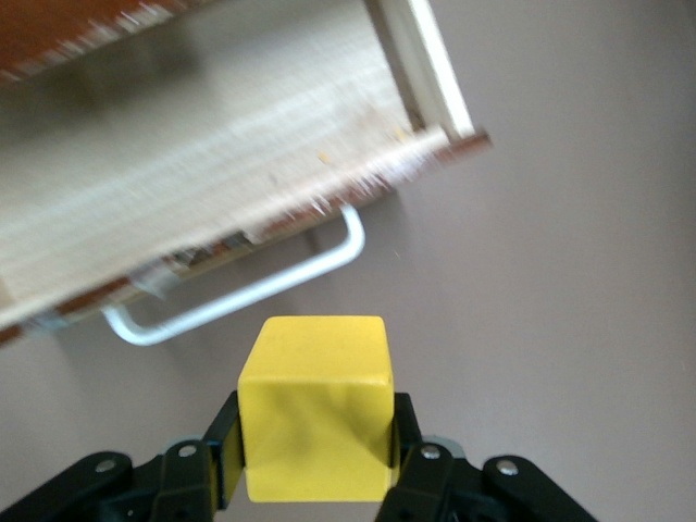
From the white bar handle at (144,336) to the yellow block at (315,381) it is 9.3 inches.
